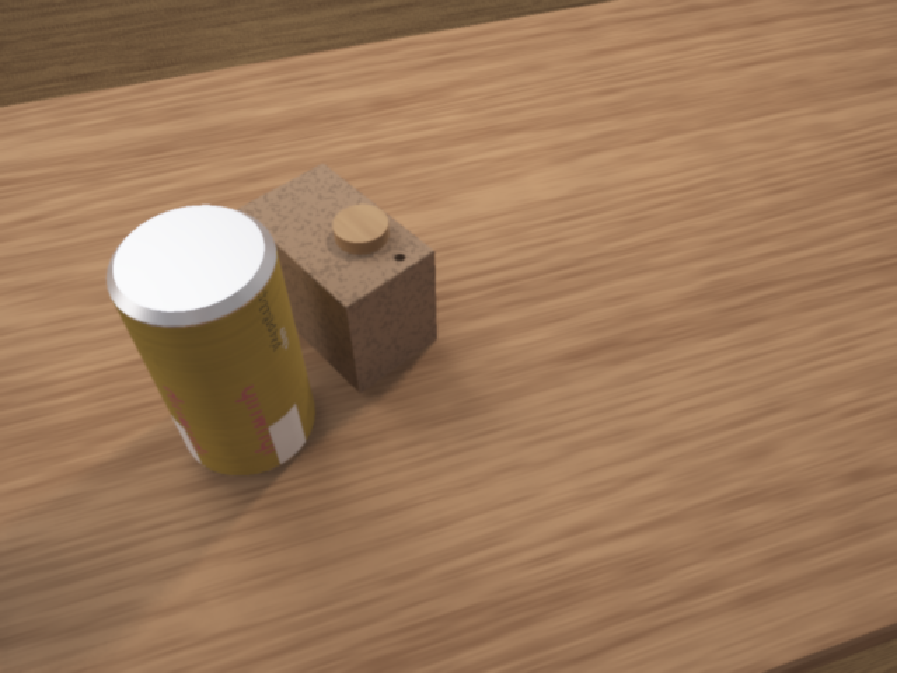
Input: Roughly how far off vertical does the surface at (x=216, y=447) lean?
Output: 0°
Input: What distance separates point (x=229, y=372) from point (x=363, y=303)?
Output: 8 cm
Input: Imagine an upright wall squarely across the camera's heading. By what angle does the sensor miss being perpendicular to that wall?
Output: 39°
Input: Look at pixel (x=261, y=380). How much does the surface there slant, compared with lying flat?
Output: 90°
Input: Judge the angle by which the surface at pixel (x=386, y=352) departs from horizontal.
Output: 90°
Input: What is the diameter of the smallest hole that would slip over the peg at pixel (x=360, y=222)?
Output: 3 cm
